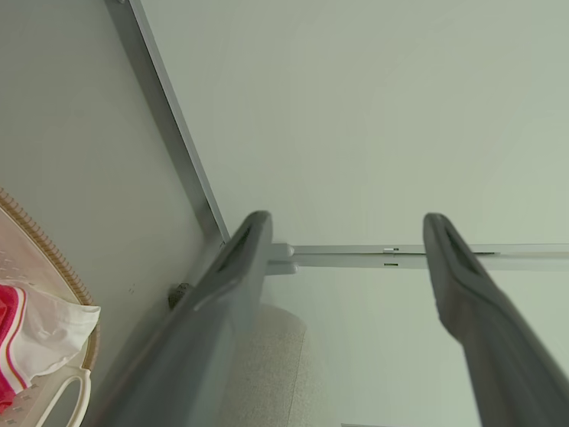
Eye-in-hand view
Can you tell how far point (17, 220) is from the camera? About 381 millimeters
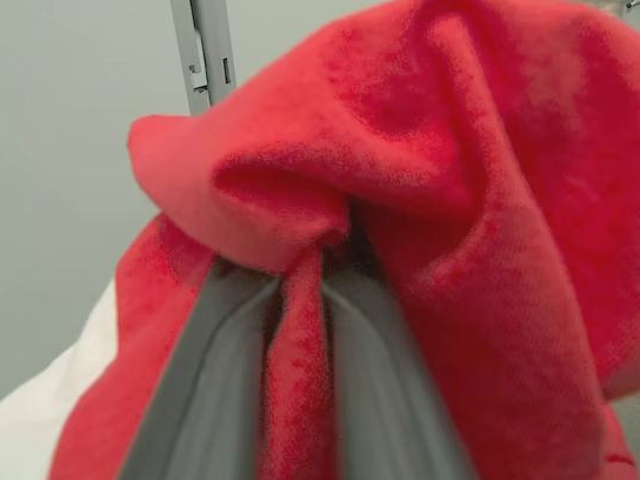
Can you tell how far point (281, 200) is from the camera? About 80 millimeters
